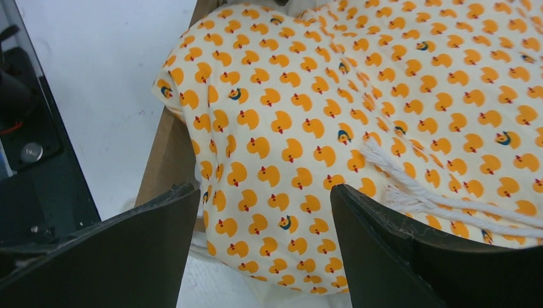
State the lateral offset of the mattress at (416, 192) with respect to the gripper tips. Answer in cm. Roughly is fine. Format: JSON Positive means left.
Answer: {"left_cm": -12}
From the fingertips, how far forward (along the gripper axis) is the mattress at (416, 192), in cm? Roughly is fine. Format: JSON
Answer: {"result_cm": 3}
